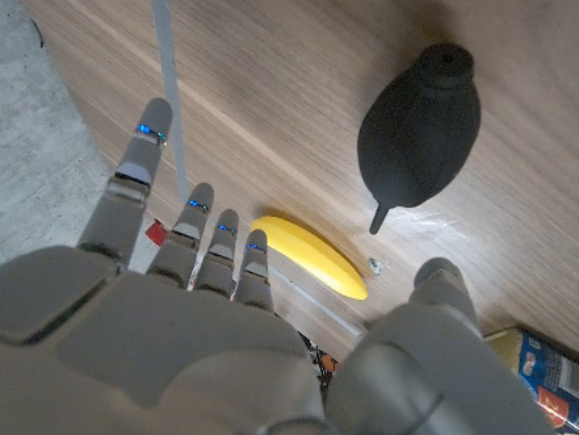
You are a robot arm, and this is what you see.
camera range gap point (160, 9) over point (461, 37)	8 cm
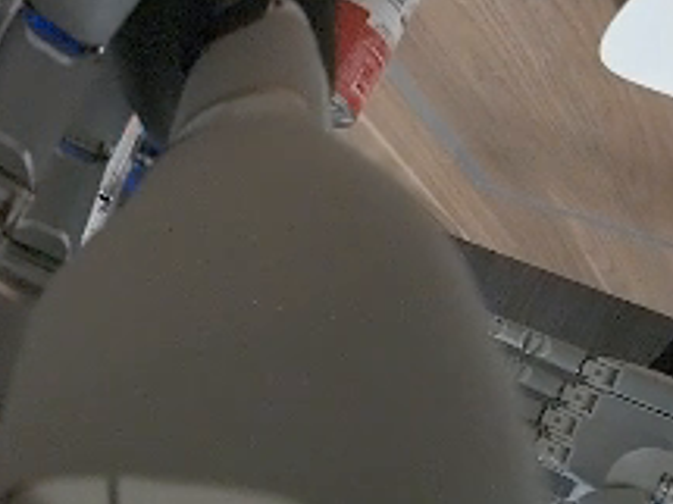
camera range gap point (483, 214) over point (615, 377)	29 cm
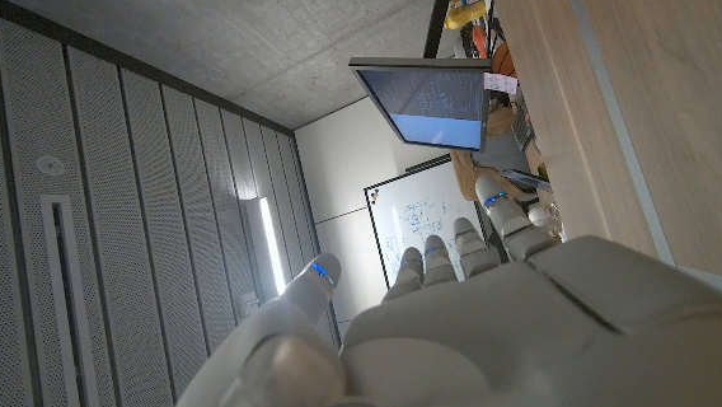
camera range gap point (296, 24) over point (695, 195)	140 cm
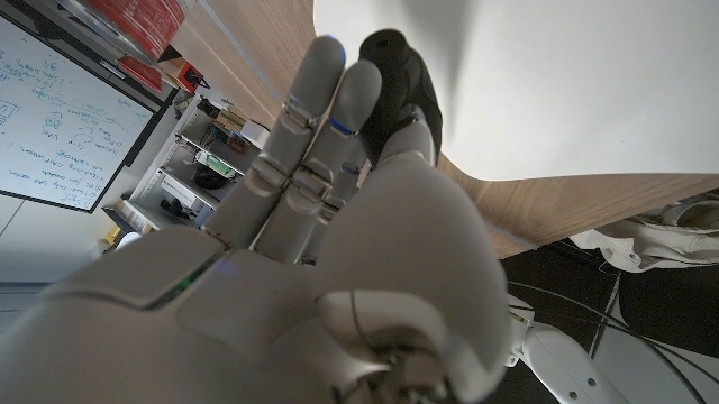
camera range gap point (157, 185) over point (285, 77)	163 cm
